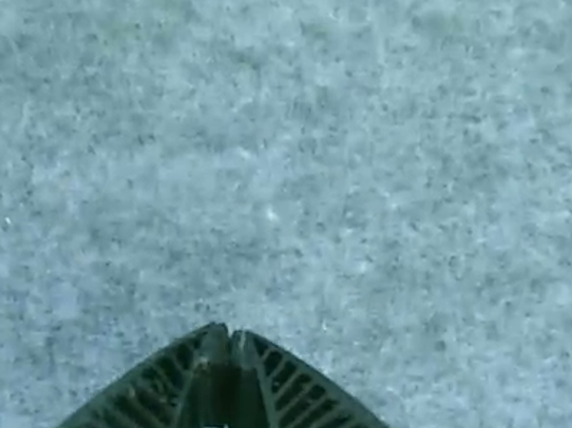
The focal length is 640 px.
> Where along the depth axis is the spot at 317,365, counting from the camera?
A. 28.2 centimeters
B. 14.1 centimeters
B.
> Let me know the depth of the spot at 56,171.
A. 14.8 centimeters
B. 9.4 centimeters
A.
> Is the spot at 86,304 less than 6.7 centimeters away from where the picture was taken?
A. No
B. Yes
A.
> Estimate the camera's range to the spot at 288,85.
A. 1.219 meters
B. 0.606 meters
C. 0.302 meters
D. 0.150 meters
D.
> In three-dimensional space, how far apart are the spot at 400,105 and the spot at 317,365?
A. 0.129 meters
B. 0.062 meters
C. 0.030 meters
B.
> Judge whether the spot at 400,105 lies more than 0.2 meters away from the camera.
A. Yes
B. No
B.
